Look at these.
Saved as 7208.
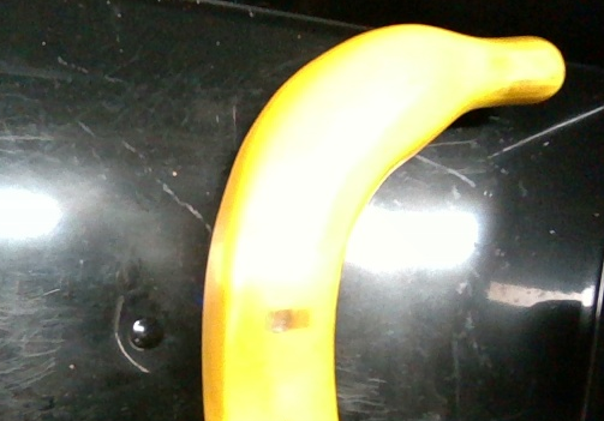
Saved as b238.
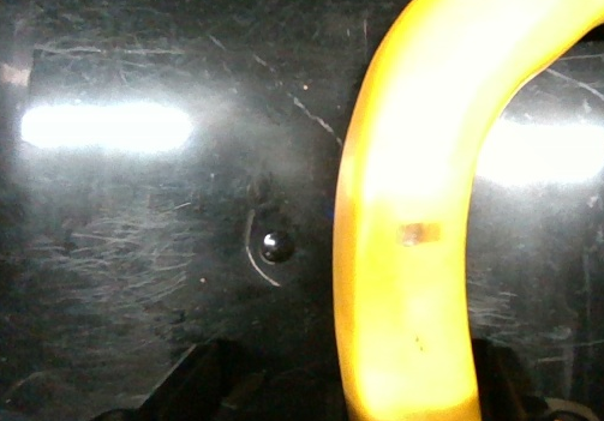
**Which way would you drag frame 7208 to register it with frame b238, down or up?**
up

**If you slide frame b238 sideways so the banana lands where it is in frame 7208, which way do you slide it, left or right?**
left

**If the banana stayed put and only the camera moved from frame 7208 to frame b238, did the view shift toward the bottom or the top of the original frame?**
the bottom

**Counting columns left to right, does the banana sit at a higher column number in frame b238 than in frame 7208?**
yes

